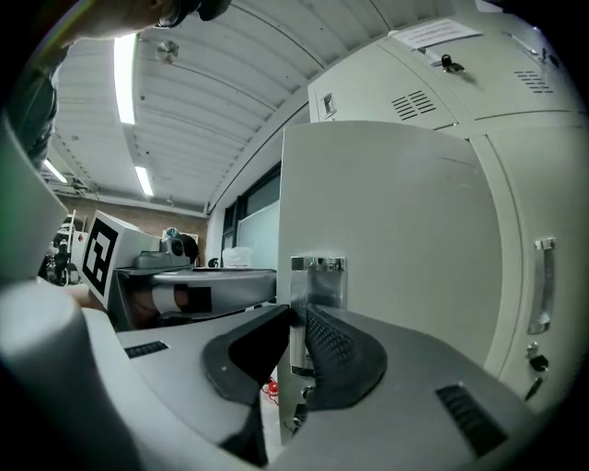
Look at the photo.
<question>What's farther from the viewpoint: the metal handle @ (317,281) or the surface at (182,221)? Tell me briefly.</question>
<answer>The surface at (182,221) is further away.</answer>
<question>I'm wondering how far the surface at (322,128) is from the metal handle @ (317,281). I need it in mm. Tell me briefly.</question>
<answer>155 mm</answer>
<question>Can you tell me which is farther away, the surface at (322,128) or the surface at (217,150)? Tell me briefly.</question>
<answer>That would be the surface at (217,150).</answer>
<question>how far away is the surface at (343,255) from the camera in this shot
I need it in mm. Tell me briefly.</question>
<answer>Maybe 109 mm.</answer>
<question>The surface at (191,191) vs the surface at (375,277): is the first one nearer the camera? True or false?</question>
<answer>false</answer>
<question>Need depth of the surface at (312,292) from the camera. I need it in mm. Tell me briefly.</question>
<answer>The surface at (312,292) sits about 107 mm away.</answer>
<question>What's the length of the vector from the surface at (182,221) to the surface at (343,255) in mm? Tell me briefly.</question>
<answer>Roughly 4667 mm in a straight line.</answer>
